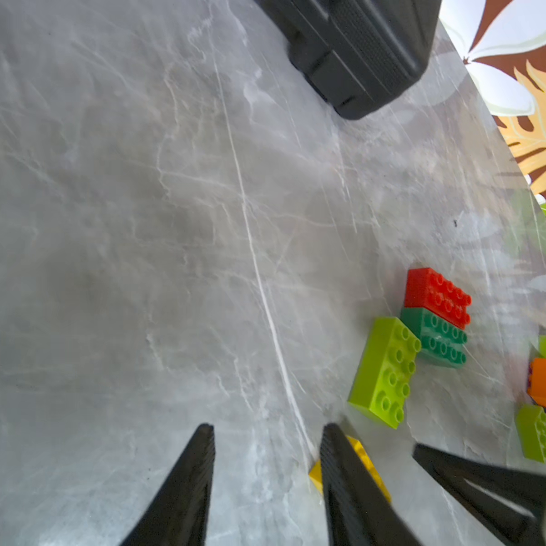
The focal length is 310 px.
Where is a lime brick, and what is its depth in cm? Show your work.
Position in the image: (379, 391)
Edge pixels: (372, 418), (403, 324)
Span in the image = √((403 − 372)² + (418 − 324)²) = 99 px
True span ≈ 6.4 cm
Distance = focal length × true span ÷ span in the image = 310 × 6.4 ÷ 99 = 20.0 cm
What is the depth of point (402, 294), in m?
0.260
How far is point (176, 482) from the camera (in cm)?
7.0
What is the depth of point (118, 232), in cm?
14.1
